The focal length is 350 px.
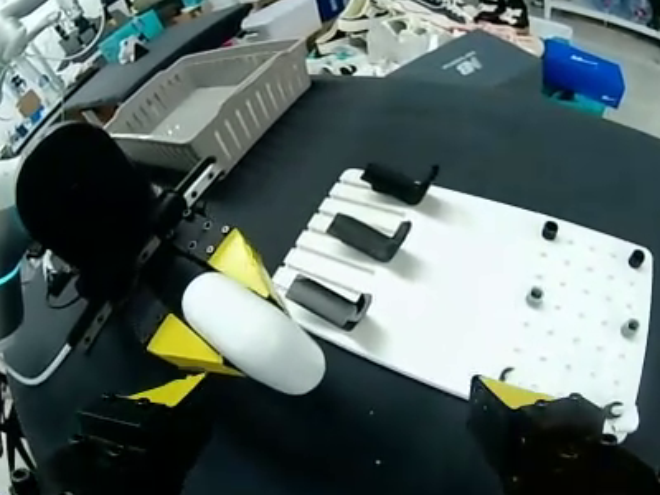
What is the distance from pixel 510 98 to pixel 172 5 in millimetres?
3775

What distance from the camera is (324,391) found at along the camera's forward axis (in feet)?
0.77

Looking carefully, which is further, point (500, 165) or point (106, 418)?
point (500, 165)

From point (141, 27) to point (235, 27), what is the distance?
75.7cm

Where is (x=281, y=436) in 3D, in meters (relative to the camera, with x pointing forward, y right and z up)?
(0.224, -0.036, -0.136)

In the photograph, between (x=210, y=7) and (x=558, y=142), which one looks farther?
(x=210, y=7)

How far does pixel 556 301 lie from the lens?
0.21 meters

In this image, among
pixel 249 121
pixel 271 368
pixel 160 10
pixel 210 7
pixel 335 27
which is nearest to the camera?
pixel 271 368

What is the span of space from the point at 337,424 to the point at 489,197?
0.23 m

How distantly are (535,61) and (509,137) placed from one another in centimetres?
48.2

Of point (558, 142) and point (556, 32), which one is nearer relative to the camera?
point (558, 142)

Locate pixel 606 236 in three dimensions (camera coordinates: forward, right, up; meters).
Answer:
(0.216, 0.222, 0.010)

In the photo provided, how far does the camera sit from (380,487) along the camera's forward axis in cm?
18.5

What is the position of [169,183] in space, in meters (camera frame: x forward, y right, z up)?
(0.460, -0.233, 0.092)

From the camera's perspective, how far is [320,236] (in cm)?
30.3

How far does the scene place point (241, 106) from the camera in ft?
1.30

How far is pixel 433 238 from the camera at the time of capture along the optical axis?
268 millimetres

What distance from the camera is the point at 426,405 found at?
208 mm

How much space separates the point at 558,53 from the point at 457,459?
1.32 meters

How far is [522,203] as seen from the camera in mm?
269

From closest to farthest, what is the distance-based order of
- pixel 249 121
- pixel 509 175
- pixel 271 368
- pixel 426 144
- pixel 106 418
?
pixel 106 418, pixel 271 368, pixel 509 175, pixel 426 144, pixel 249 121

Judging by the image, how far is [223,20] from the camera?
115.1cm

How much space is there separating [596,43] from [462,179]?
8.514 feet
